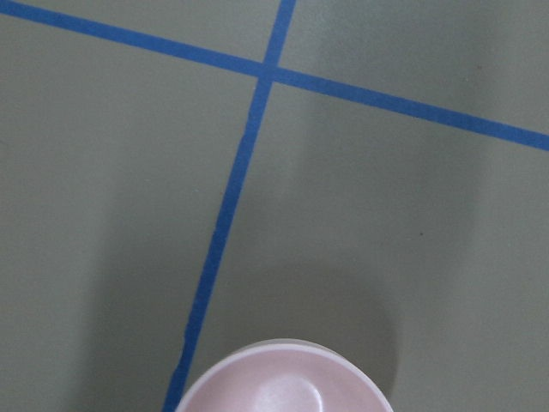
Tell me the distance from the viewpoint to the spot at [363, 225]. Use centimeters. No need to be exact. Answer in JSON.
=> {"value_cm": 27}
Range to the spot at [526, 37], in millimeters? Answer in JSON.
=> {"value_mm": 270}
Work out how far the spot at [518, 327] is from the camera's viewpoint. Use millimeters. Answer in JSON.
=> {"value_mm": 271}
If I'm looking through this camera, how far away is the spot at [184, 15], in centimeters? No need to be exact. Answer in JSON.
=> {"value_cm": 27}
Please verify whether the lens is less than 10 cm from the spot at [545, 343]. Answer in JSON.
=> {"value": false}
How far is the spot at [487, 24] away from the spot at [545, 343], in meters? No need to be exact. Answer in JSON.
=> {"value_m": 0.22}
